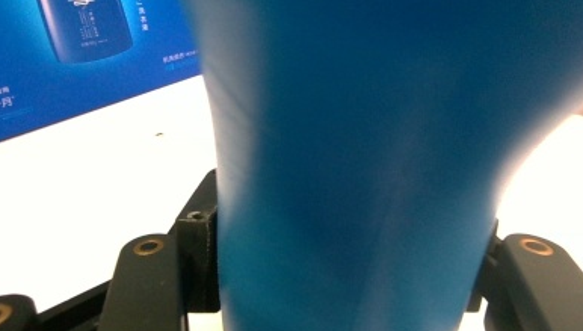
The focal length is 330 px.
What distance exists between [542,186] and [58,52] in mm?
385

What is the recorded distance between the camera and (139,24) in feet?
1.020

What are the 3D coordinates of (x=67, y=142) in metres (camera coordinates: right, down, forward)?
(-0.181, -0.018, 0.262)

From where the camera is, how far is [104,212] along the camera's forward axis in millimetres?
198

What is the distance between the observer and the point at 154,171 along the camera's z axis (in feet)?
0.765

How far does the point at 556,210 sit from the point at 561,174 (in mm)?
48

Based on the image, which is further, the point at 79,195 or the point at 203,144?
the point at 203,144

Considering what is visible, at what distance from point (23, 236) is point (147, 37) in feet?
0.712

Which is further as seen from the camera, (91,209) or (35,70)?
(35,70)

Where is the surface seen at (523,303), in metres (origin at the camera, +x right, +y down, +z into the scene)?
(0.041, 0.024, 0.058)

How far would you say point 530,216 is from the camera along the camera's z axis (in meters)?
0.203

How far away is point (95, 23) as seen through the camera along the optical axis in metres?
0.281

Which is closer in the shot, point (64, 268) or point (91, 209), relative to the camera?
point (64, 268)

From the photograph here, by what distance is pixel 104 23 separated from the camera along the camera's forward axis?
0.940 ft

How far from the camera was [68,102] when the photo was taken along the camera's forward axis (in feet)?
0.944

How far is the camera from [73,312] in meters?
0.062

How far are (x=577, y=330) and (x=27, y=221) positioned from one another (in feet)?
0.800

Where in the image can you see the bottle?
(361, 139)
